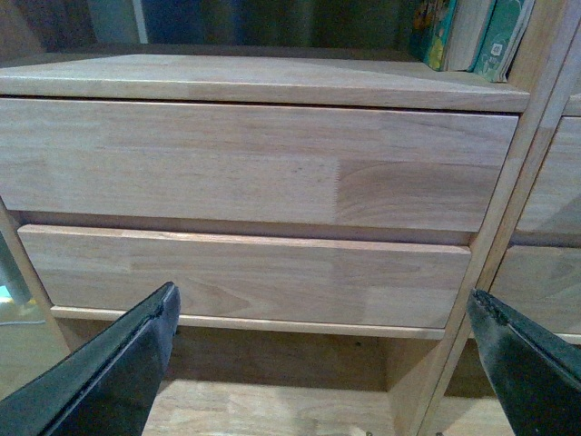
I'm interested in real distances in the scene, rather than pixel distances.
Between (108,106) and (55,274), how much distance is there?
27.0 cm

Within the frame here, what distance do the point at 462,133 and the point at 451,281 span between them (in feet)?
0.629

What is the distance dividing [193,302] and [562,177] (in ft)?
1.519

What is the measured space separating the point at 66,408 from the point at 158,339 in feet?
0.094

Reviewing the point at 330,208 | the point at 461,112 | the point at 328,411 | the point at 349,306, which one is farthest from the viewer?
the point at 328,411

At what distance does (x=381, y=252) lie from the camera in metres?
0.433

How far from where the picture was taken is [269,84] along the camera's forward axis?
13.34 inches

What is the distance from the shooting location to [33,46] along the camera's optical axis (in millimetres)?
471

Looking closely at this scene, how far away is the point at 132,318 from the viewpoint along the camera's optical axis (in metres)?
0.081

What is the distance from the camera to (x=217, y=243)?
17.44 inches

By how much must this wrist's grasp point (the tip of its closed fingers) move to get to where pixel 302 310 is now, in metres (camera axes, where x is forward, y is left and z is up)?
(0.394, -0.008, -0.098)

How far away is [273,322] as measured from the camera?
512 millimetres

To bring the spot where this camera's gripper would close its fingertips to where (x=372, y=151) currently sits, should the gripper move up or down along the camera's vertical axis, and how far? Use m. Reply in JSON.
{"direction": "up", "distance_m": 0.093}

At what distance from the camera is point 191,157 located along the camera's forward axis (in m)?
0.382

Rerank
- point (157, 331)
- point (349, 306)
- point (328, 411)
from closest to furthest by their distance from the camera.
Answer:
point (157, 331)
point (349, 306)
point (328, 411)

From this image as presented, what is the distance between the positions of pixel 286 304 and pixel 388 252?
6.15 inches

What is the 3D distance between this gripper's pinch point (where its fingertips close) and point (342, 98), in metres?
0.278

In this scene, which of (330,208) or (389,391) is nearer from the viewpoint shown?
(330,208)

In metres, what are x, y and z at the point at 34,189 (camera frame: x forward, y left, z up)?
(0.421, 0.300, 0.039)

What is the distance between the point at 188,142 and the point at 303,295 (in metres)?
0.243

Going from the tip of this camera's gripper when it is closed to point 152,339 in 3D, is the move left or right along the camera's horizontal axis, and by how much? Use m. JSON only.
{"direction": "left", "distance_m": 0.041}

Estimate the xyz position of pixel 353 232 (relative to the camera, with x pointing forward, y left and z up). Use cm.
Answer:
(43.0, -7.5, -1.1)

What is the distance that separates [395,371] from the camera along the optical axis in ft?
2.418

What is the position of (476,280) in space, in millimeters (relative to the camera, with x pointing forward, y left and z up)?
(446, -230, -71)

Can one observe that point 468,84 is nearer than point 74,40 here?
Yes

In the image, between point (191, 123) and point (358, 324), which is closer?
point (191, 123)

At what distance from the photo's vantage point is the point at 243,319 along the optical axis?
20.23 inches
